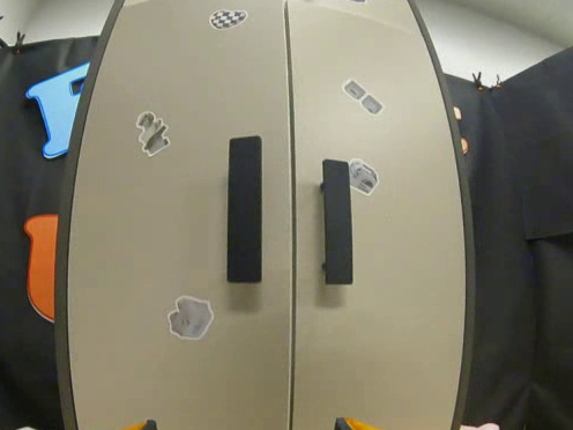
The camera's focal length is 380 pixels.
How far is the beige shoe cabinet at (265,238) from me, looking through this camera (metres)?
0.331
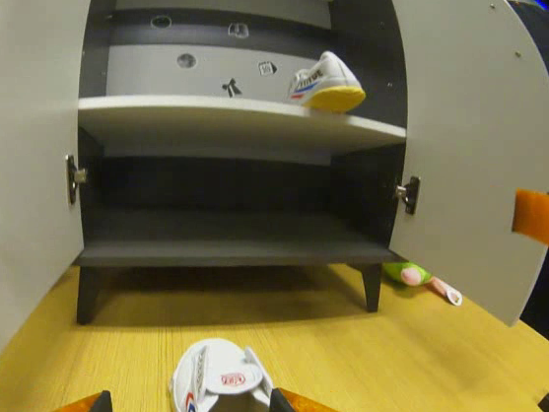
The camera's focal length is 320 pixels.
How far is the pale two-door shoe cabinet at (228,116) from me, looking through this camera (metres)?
0.394
